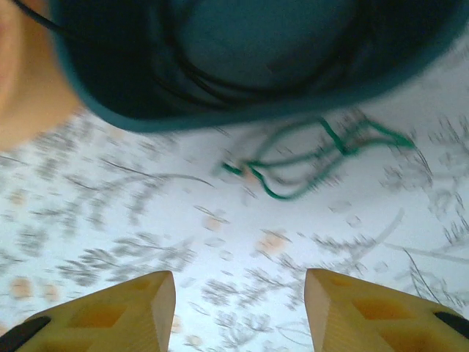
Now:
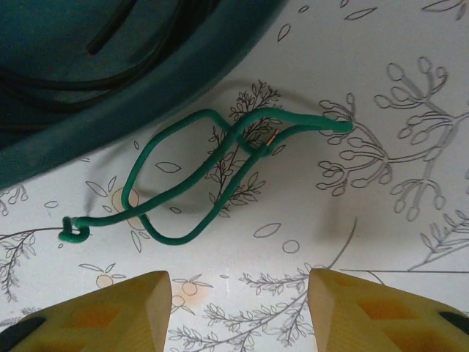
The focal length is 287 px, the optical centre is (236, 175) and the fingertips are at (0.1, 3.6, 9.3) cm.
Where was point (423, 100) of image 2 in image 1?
[458, 141]
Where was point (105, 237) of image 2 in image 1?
[222, 190]
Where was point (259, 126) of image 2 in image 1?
[352, 136]
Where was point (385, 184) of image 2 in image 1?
[426, 190]
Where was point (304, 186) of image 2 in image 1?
[372, 182]
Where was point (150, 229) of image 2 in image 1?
[264, 186]
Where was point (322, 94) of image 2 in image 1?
[396, 125]
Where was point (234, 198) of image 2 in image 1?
[324, 180]
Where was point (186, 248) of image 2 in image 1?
[279, 209]
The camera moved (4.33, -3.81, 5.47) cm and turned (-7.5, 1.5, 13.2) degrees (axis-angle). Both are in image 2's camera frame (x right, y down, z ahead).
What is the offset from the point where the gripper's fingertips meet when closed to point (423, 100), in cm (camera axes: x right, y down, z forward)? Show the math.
Same point in image 1: (458, 141)
Lens distortion: small
Corrected for the turn = (458, 141) rotated by (7.5, -1.5, -13.2) degrees = (436, 53)
Disparity in y = 53 - 100 = -47 px
Pixels from centre = 53 - 175 = -122 px
Depth = (focal length × move down - pixels from centre × move ahead) / disparity = (287 × (-3.81) - (-122) × 5.47) / (-47) = (-1093.47 - (-667.34)) / (-47) = -426.13 / (-47) = 9.1 cm
Right of the camera = (x - centre x) × depth / focal length = (423 - 236) × 9.1 / 287 = 5.9 cm
Down from the camera = (y - centre y) × depth / focal length = (100 - 175) × 9.1 / 287 = -2.4 cm
Offset = (right, down, depth) - fingertips = (5.9, -2.4, 9.1) - (0.1, 3.6, 9.3) = (5.8, -6.0, -0.2) cm
Would the fingertips close on that exact spot? no
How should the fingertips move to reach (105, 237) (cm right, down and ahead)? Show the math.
Same point in image 1: (222, 190)
Lens distortion: small
Corrected for the turn = (222, 190) rotated by (7.5, -1.5, -13.2) degrees = (214, 156)
Disparity in x = 214 - 105 = 109 px
Pixels from centre = 214 - 236 = -22 px
Depth = (focal length × move right - pixels from centre × move ahead) / disparity = (287 × 4.33 - (-22) × 5.47) / 109 = (1242.71 - (-120.34)) / 109 = 1363.05 / 109 = 12.5 cm
Right of the camera = (x - centre x) × depth / focal length = (105 - 236) × 12.5 / 287 = -5.7 cm
Down from the camera = (y - centre y) × depth / focal length = (237 - 175) × 12.5 / 287 = 2.7 cm
Offset = (right, down, depth) - fingertips = (-5.7, 2.7, 12.5) - (0.1, 3.6, 9.3) = (-5.8, -0.9, 3.2) cm
Would the fingertips close on that exact spot? no
